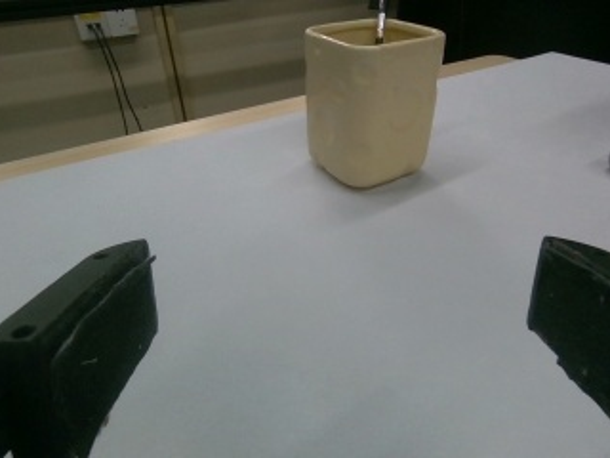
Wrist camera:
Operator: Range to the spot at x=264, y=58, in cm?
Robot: 153 centimetres
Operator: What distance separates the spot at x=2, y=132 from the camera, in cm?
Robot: 119 centimetres
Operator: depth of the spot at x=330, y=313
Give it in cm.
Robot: 22 centimetres
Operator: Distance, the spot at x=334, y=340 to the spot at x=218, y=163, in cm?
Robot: 22 centimetres
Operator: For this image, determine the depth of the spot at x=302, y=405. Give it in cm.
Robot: 18 centimetres
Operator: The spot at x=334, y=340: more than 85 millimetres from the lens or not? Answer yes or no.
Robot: yes
